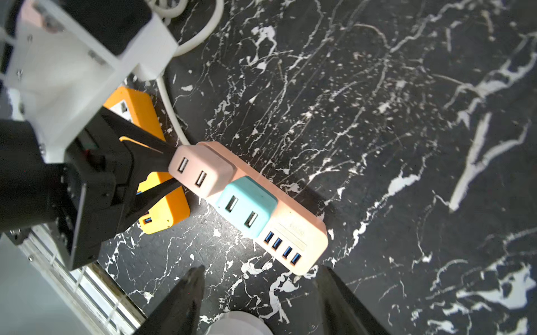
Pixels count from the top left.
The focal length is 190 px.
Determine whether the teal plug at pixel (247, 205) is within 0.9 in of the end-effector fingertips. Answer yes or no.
no
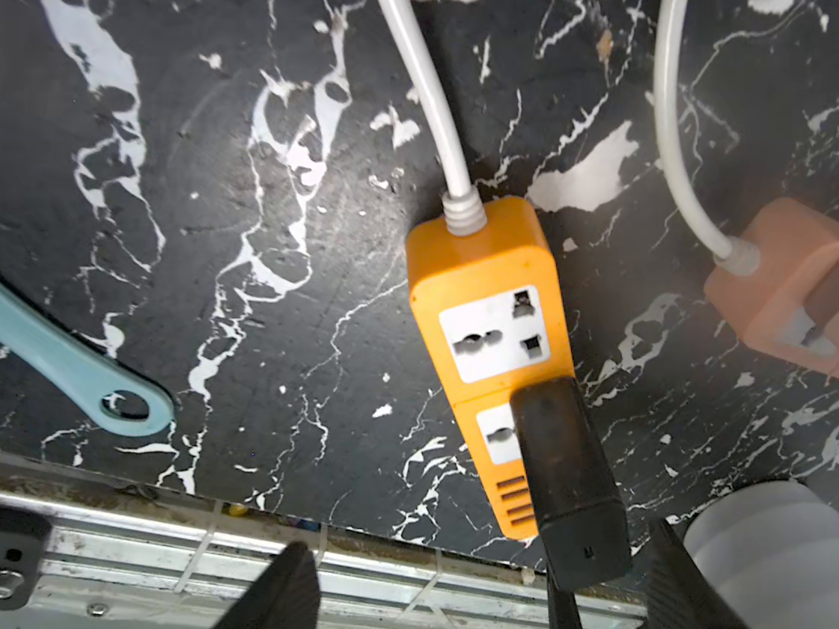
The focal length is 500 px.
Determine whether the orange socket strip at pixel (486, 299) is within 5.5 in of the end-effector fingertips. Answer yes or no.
yes
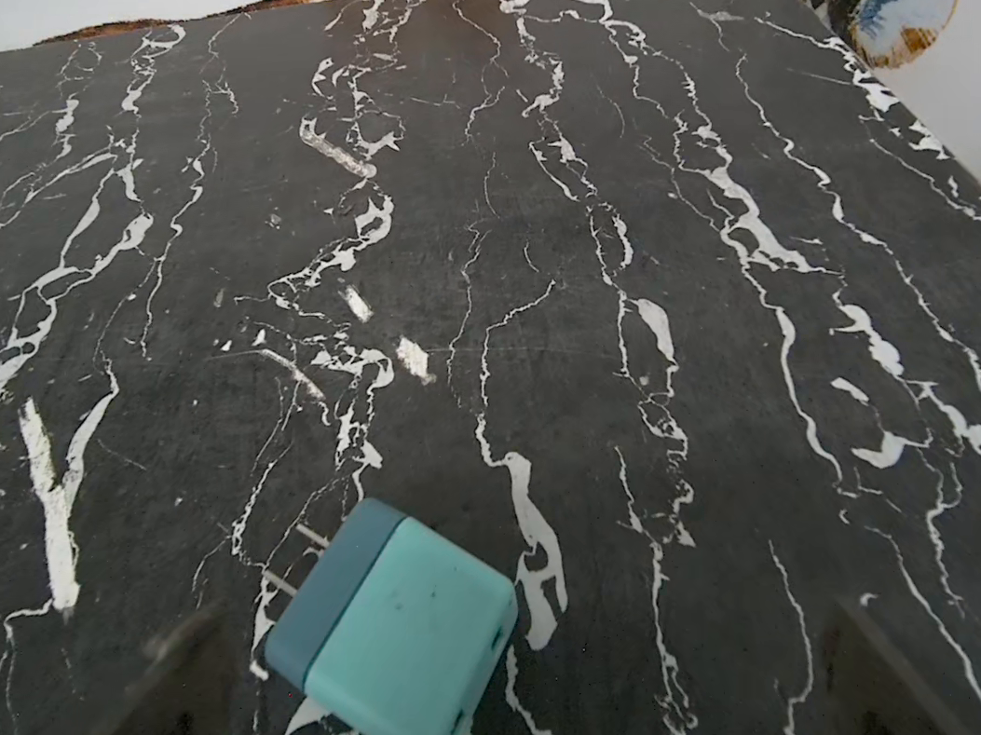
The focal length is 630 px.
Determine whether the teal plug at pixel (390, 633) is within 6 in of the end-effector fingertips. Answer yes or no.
yes
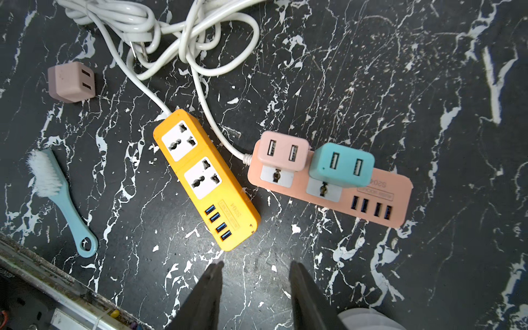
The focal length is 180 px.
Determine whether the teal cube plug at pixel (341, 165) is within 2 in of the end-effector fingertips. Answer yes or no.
no
